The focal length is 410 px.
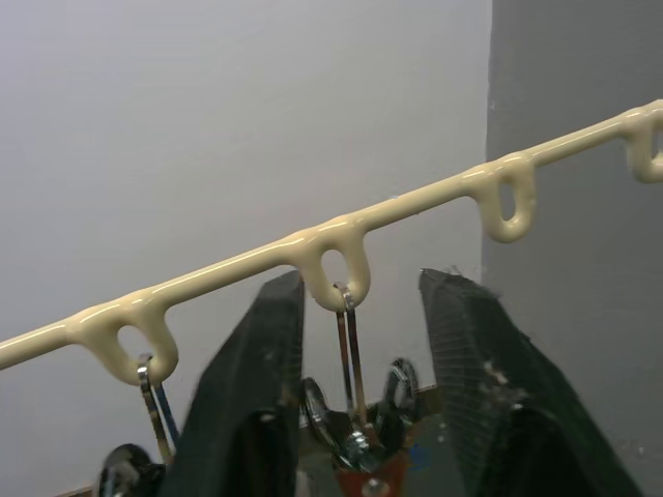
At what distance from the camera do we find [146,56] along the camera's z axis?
667 mm

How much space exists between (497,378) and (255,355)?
0.039 m

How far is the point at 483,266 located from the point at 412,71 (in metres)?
0.479

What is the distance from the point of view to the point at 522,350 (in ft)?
0.220

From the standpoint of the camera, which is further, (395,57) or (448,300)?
(395,57)

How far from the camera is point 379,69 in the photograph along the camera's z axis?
0.764m

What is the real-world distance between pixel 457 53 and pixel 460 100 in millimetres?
90

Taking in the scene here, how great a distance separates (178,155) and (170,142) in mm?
27

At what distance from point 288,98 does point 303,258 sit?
695 millimetres

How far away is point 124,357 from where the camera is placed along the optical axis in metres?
0.104

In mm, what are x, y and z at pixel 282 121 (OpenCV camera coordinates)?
(-86, -227, 759)

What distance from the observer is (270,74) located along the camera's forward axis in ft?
2.380

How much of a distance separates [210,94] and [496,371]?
0.746 metres

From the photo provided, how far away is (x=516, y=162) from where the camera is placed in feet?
0.374

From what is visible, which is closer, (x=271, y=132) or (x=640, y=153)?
(x=640, y=153)

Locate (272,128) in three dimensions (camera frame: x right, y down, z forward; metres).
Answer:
(-0.104, -0.214, 0.759)

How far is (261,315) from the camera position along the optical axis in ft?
0.259

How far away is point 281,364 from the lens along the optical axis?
0.221ft

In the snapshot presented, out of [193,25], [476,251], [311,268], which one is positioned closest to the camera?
[311,268]

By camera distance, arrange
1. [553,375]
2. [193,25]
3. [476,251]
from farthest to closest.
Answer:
[476,251], [193,25], [553,375]

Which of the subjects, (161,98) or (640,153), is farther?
(161,98)

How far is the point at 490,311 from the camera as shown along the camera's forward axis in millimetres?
76

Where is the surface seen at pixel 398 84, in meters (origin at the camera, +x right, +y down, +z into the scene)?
(0.134, -0.307, 0.782)
